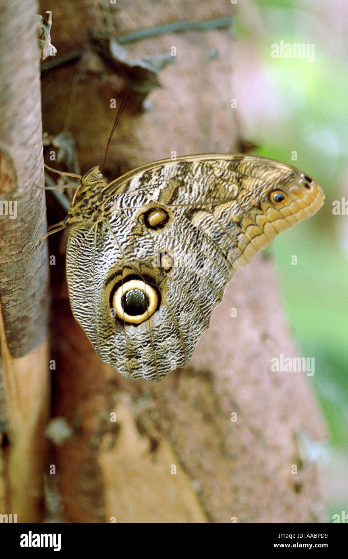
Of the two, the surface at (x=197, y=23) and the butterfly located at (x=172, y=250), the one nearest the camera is the butterfly located at (x=172, y=250).
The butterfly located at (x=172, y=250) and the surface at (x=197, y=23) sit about 0.109 meters from each other.
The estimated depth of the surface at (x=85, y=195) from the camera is 0.211 meters.
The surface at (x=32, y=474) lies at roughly 0.236 meters from the camera.
